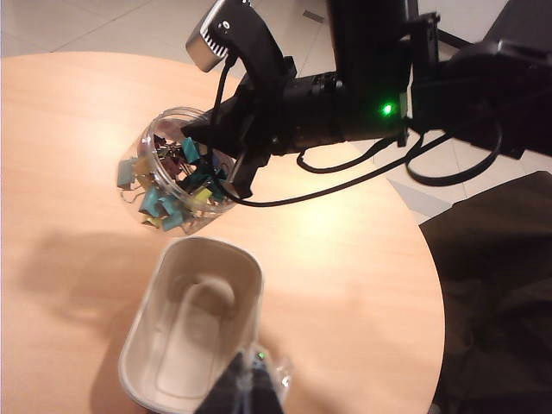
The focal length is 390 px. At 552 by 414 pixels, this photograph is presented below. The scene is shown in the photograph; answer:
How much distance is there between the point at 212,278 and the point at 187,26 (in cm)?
261.9

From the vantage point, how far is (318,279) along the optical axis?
52.4 cm

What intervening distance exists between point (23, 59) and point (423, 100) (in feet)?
2.189

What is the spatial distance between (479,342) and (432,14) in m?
0.518

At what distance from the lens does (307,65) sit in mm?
2825

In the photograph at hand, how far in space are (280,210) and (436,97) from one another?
361mm

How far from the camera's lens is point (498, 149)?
257 mm

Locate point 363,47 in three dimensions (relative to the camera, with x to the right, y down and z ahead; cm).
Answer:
(5.3, -10.7, 26.1)

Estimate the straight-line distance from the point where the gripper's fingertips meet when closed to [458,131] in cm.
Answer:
22.6

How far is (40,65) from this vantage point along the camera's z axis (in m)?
0.647

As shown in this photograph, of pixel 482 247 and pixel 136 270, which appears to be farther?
pixel 482 247

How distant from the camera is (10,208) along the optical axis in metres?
0.446

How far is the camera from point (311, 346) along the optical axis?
1.475ft

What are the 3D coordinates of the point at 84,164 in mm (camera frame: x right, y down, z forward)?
(-267, -59, 529)

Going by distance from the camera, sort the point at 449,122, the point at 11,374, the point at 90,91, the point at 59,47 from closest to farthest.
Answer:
the point at 449,122 → the point at 11,374 → the point at 90,91 → the point at 59,47

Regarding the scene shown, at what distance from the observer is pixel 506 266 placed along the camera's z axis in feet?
2.185

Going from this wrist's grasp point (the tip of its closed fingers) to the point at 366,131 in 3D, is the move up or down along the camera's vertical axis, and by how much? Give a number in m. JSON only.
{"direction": "up", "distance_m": 0.095}

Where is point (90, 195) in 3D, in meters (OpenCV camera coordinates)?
(-0.244, -0.016, 0.496)

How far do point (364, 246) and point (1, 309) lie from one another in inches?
17.90

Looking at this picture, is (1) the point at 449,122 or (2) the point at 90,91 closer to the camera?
(1) the point at 449,122

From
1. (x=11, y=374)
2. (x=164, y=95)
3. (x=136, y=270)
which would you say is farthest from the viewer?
(x=164, y=95)

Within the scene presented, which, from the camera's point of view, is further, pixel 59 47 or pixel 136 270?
pixel 59 47

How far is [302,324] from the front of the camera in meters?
0.466

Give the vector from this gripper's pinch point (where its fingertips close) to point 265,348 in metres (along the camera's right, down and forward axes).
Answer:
(-0.011, 0.117, 0.336)

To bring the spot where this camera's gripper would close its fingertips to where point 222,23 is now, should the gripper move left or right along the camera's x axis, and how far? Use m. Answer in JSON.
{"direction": "left", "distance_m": 0.032}

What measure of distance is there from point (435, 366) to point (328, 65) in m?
2.777

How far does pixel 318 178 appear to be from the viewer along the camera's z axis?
68.4cm
